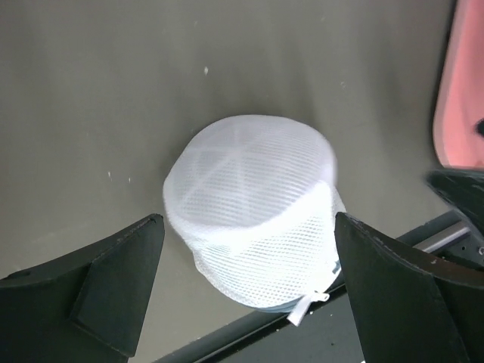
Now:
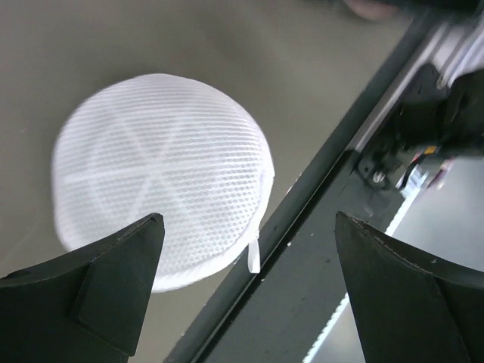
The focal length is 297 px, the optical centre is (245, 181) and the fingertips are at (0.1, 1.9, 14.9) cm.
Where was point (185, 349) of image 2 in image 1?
[193, 351]
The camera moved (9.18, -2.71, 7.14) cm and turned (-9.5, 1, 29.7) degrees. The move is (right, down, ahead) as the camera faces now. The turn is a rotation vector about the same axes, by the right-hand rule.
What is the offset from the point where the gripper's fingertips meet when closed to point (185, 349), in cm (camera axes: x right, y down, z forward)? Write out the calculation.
Match in image 1: (193, 351)
Lens distortion: small
With the camera's turn undone = (193, 351) rotated by (9.5, -1, -29.7) degrees = (264, 297)
Disparity in x = 264 − 185 = 79 px
Pixels from centre = 264 − 245 = 19 px
Depth = (focal length × move right − pixels from centre × move ahead) ÷ disparity = (297 × 9.18 − 19 × 7.14) ÷ 79 = (2726.46 − 135.66) ÷ 79 = 2590.8 ÷ 79 = 32.8 cm
Right of the camera ≈ -6.7 cm
Down from the camera ≈ 18.7 cm
Offset = (right, down, depth) − fingertips = (-6.7, 18.7, 32.8) − (0.1, 1.9, 14.9) = (-6.8, 16.8, 17.9) cm
Between the fingers? no
